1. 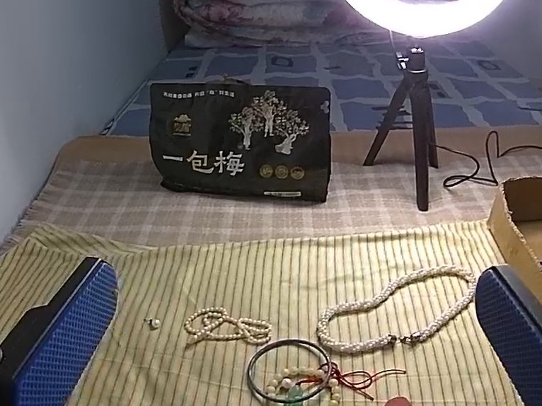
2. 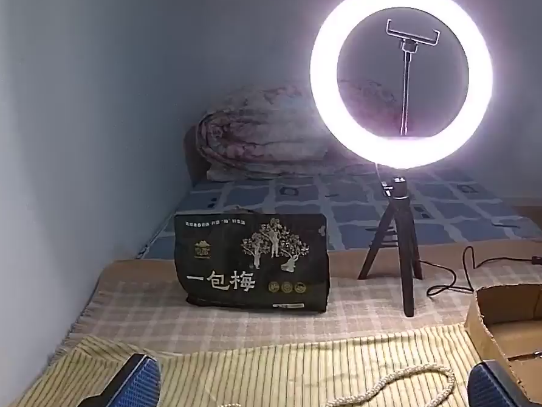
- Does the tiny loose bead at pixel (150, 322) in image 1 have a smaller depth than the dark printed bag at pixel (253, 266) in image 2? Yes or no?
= yes
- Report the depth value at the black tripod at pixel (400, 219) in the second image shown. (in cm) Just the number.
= 53.6
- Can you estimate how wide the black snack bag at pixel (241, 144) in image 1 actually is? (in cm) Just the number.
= 14.4
